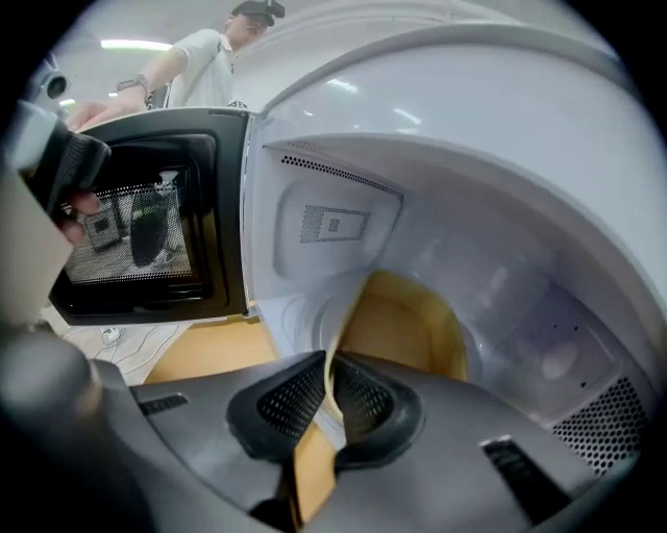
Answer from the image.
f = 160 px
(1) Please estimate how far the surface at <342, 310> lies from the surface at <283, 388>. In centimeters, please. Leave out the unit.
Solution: 14.4
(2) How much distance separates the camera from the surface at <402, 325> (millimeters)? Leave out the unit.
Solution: 161
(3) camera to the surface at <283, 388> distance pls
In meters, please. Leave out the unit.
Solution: 0.065
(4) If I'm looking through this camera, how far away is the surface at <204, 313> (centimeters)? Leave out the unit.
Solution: 16.9
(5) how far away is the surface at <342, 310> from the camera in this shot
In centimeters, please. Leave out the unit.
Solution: 20.5
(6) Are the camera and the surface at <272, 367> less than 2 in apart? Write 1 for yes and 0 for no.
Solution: 0
